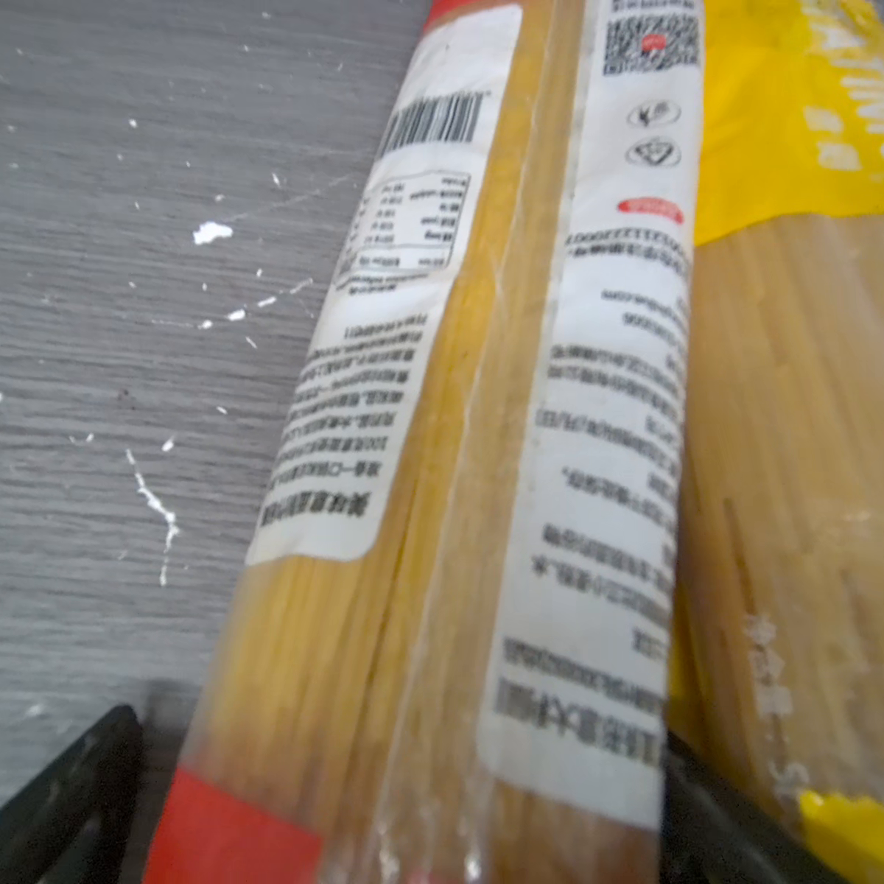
- How far would my fingertips travel in a straight line to get to the red-ended spaghetti pack near 431,459? Roughly is fine.
- About 2 inches
